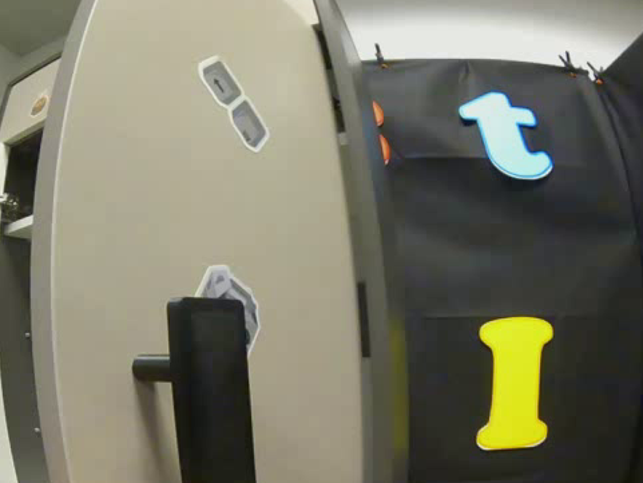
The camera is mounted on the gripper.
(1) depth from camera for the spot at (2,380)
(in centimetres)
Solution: 40.7
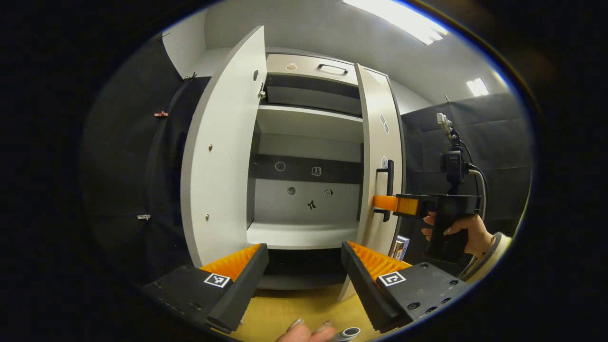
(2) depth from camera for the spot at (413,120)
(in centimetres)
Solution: 106.9
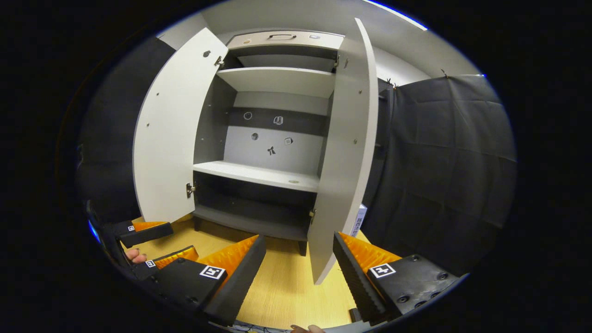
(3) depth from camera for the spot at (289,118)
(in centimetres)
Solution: 65.0
